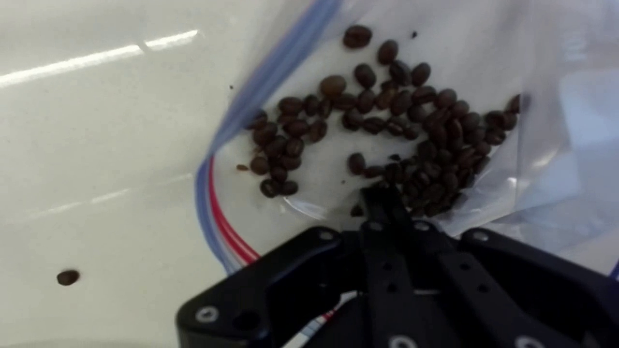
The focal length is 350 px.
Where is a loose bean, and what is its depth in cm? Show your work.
Position in the image: (68, 277)
Opposite edges: (57, 282), (79, 271)
Span in pixels = √((79 - 57)² + (282 - 271)²) = 25 px
Real span ≈ 1.1 cm
Distance = focal length · real span / span in pixels = 350 · 1.1 / 25 = 15.4 cm
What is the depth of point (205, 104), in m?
0.139
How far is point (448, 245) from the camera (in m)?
0.114
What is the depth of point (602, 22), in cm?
15.4
